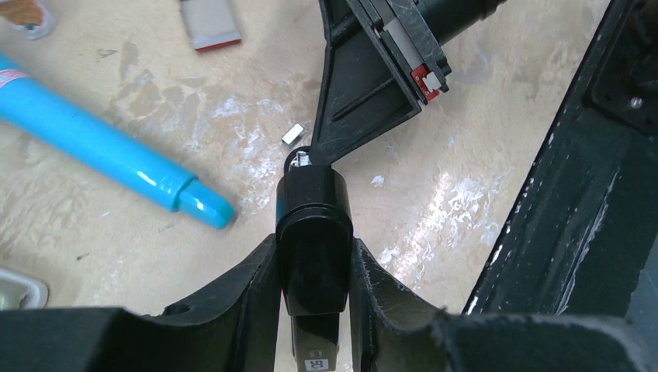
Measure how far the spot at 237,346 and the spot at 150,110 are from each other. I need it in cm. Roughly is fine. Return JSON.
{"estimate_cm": 25}

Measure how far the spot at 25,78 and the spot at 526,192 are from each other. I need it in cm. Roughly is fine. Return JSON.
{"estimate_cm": 38}

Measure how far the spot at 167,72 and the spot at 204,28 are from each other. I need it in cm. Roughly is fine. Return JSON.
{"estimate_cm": 5}

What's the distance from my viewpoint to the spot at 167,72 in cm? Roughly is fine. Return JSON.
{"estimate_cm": 26}

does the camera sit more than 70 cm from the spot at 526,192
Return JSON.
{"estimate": false}

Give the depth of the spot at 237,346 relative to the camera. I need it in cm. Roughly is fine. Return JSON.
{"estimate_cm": 6}

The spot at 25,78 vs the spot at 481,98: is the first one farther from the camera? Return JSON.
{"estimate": false}

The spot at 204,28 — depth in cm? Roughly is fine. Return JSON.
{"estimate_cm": 26}

